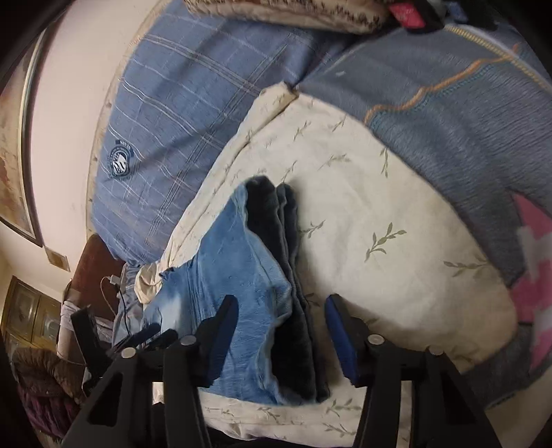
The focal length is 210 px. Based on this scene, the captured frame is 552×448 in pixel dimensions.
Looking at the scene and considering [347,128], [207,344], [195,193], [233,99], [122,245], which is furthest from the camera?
[122,245]

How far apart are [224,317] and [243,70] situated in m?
0.451

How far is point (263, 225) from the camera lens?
0.140m

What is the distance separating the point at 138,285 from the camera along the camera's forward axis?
2.071ft

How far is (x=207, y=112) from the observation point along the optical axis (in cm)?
38.9

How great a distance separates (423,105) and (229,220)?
0.170m

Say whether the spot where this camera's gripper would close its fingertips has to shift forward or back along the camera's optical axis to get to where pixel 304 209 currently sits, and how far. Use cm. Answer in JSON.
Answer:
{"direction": "forward", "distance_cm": 2.4}

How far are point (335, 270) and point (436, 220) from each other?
0.206 ft

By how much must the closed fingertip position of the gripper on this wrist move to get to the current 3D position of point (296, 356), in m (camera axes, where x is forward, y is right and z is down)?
(-0.025, 0.008, 0.026)

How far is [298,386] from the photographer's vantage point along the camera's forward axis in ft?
0.311

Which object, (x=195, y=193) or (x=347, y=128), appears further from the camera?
(x=195, y=193)

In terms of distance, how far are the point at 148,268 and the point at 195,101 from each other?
1.974ft

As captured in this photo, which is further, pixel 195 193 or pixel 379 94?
pixel 195 193

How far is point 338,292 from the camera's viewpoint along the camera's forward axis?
0.113m

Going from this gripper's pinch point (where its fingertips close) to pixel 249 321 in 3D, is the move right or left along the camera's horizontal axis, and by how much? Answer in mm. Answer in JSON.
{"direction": "left", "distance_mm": 23}

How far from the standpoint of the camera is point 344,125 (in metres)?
0.145

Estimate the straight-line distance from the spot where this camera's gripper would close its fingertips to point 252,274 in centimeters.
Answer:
3.2

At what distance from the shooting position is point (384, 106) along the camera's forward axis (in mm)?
116

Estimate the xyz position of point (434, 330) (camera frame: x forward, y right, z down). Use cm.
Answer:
(6.9, 6.8, 3.9)

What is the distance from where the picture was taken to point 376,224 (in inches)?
4.12

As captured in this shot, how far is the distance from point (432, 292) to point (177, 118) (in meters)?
0.558

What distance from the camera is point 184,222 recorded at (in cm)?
54.7

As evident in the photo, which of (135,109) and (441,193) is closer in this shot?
(441,193)

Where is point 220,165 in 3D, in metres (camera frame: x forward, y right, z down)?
(0.399, -0.121, -0.158)

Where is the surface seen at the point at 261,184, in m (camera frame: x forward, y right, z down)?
(0.148, -0.013, -0.042)

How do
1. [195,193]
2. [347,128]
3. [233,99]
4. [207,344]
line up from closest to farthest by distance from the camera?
[207,344] < [347,128] < [233,99] < [195,193]

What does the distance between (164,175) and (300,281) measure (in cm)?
54.6
